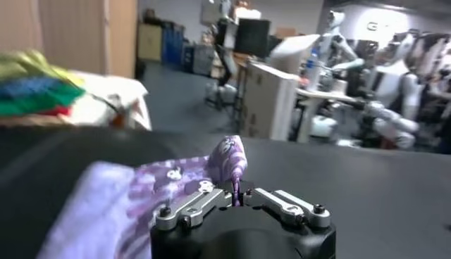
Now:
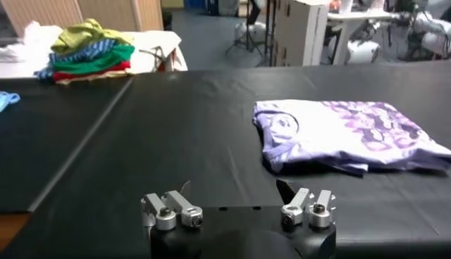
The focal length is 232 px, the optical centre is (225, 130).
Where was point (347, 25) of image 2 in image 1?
[312, 101]
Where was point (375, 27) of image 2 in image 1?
[334, 106]
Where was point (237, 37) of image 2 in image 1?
[207, 96]
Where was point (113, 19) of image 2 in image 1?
[77, 60]
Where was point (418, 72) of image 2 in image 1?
[394, 161]
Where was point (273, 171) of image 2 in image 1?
out of view
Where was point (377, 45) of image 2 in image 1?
[335, 122]
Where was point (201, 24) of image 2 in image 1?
[173, 79]
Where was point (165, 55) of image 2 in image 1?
[124, 106]
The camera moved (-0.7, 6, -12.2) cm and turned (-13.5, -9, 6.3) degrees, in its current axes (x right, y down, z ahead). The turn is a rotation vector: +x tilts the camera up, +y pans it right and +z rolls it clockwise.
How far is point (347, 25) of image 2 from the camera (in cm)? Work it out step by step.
In image 1: (312, 101)
Lens distortion: small
Without the rotation = (312, 101) rotated by (13.5, 9, -6.3) degrees = (357, 25)
Parallax in x = 357 - 347 = 10 px
Pixels from centre = 357 - 225 = 132 px
Depth = (focal length * move right - pixels from centre * move ahead) / parallax = (232 * (-0.7) - 132 * (-12.2)) / 10 = (-162.4 - (-1610.4)) / 10 = 1448 / 10 = 144.8 cm
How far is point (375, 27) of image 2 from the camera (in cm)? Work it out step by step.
In image 1: (334, 106)
Lens distortion: small
Without the rotation = (334, 106) rotated by (13.5, 9, -6.3) degrees = (384, 27)
Parallax in x = 384 - 375 = 9 px, too small to triangulate
Depth by eye: about 201.0 cm
